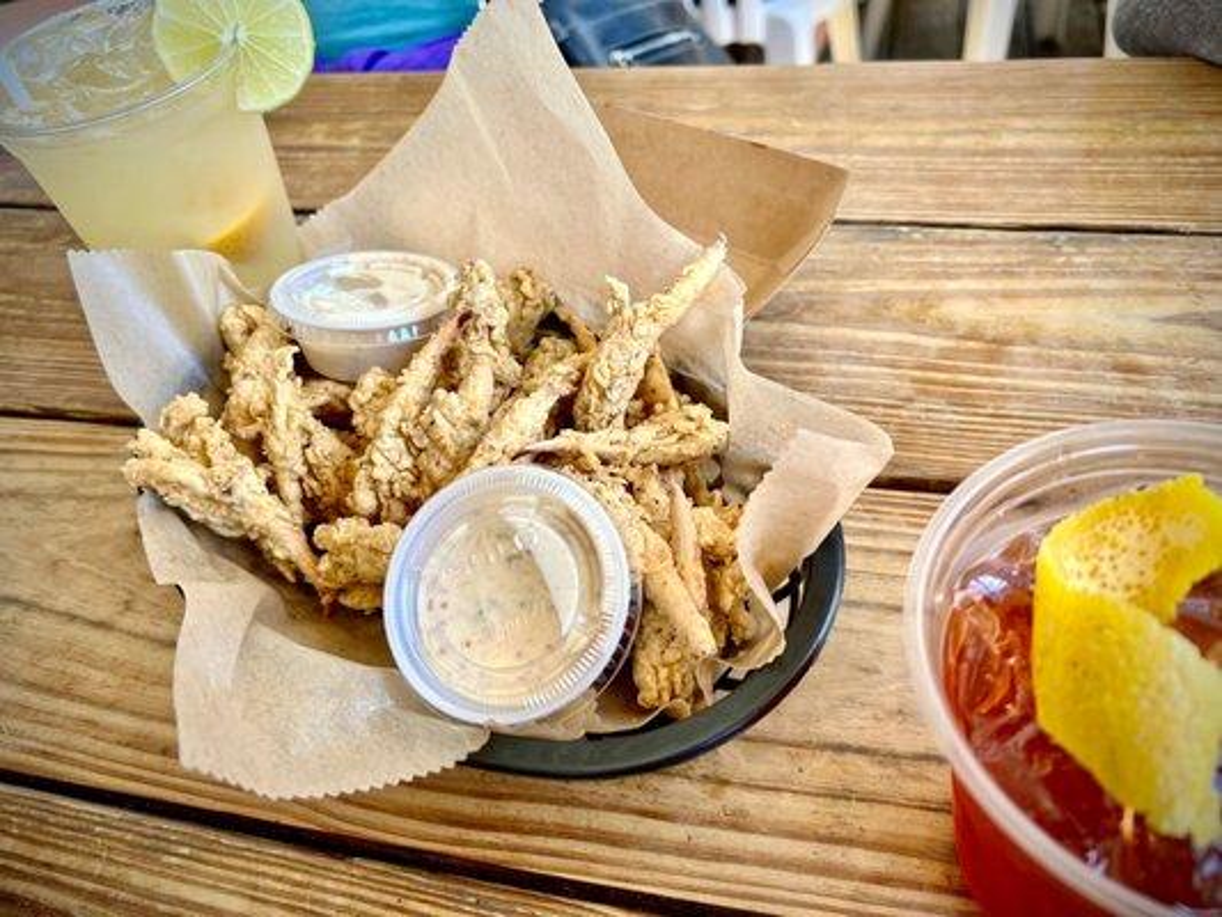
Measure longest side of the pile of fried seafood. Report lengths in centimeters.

It comes to about 17.4 centimetres.

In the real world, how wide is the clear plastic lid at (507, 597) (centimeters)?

Somewhere near 6.9 centimetres.

